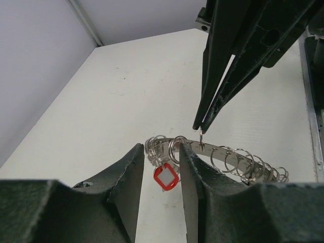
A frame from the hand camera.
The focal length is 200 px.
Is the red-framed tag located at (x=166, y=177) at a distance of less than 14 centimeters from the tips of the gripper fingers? yes
